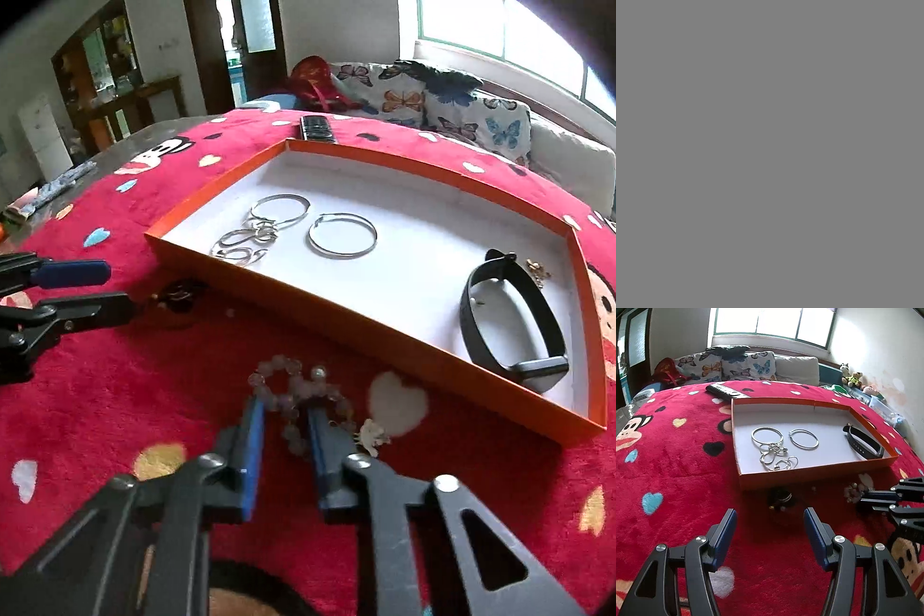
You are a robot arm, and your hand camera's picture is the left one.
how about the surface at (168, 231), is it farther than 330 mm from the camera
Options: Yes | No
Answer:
No
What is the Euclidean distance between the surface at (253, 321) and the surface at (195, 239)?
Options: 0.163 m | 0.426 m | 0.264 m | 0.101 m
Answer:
0.101 m
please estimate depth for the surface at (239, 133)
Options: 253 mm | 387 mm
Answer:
387 mm
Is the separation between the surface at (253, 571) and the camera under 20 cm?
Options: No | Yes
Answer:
Yes
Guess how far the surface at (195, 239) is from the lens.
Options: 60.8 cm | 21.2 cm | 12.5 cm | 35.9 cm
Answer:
21.2 cm
